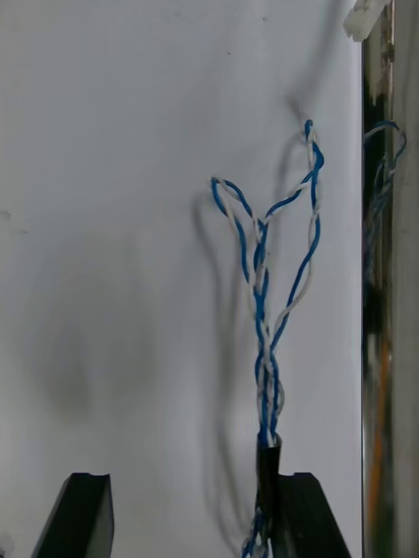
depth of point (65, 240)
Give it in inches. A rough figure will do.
4 in
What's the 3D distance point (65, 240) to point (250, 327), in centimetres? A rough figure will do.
6 cm
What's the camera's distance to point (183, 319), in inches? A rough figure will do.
5 in
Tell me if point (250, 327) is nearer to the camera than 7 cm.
no
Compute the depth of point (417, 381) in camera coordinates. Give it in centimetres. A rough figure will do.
12 cm
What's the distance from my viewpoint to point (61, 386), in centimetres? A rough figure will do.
12 cm
